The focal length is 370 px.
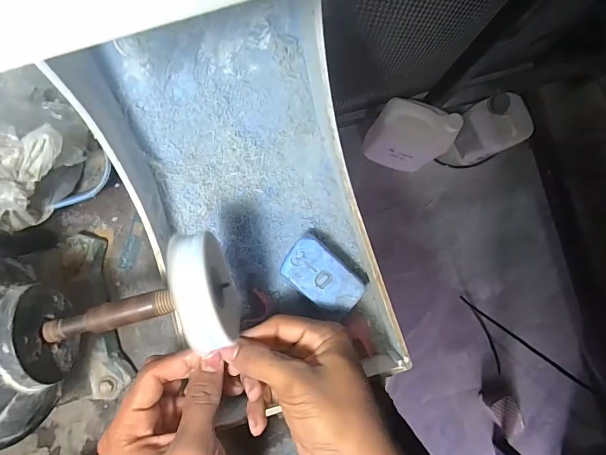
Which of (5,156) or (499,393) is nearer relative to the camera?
(5,156)

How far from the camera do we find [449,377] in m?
1.13

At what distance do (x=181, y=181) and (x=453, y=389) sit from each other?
42.99 inches

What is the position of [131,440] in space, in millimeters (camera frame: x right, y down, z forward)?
(-109, 135, 234)

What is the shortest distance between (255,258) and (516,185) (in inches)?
39.78

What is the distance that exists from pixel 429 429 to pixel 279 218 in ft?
3.47

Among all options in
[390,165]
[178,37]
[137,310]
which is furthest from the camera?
[390,165]

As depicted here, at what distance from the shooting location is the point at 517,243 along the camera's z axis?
3.699 feet

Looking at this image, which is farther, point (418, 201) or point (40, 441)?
point (418, 201)

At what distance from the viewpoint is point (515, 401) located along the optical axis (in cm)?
109.4

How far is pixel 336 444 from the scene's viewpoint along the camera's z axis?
0.24 m

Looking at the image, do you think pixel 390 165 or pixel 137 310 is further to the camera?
pixel 390 165

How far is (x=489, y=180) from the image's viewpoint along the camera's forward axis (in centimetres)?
113.3

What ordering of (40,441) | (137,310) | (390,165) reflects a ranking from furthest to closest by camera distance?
(390,165) → (40,441) → (137,310)

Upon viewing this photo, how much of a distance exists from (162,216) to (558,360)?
4.267ft

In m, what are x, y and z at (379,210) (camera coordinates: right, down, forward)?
(0.235, -0.054, 1.140)

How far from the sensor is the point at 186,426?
0.763 feet

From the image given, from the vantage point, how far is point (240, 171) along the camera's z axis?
1.250 feet

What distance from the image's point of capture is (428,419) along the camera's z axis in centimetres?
113.2

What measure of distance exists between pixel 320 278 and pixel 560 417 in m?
1.19

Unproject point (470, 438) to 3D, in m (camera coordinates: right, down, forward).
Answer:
(0.509, 0.640, 1.132)

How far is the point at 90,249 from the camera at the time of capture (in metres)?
0.36
